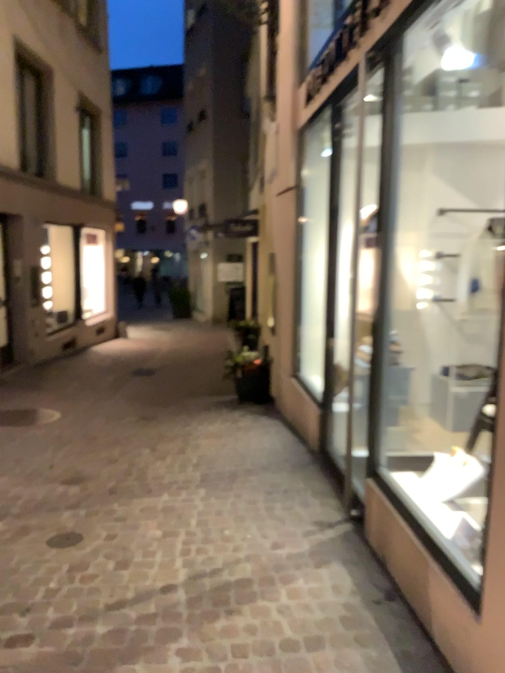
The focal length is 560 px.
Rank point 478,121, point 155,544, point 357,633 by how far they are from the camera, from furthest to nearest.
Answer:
point 478,121 > point 155,544 > point 357,633

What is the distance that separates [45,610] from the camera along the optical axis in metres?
2.31

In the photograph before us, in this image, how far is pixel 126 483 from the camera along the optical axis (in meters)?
3.69

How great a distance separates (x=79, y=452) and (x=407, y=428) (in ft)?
8.92

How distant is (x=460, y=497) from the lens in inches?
109

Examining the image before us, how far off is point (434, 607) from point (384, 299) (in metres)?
1.38

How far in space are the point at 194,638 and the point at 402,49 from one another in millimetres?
2635

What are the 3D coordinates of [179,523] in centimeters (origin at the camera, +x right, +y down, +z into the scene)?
(-40, 106, 309)

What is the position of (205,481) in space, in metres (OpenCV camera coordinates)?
(-0.30, 1.00, 3.70)

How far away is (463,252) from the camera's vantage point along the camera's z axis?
4.73m

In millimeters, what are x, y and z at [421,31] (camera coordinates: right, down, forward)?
(751, -1320, 2502)

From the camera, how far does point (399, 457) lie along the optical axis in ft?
13.5

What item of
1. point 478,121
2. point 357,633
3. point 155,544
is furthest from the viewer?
point 478,121

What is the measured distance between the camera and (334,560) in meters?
2.69

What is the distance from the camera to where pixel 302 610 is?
7.52ft

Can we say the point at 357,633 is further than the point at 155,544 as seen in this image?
No

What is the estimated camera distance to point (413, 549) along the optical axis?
7.59ft

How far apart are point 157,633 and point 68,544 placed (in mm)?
921

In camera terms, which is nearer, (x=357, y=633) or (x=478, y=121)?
(x=357, y=633)

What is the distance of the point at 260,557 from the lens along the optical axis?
272 centimetres

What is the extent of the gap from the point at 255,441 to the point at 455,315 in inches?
79.1

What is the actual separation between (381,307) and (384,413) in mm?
602
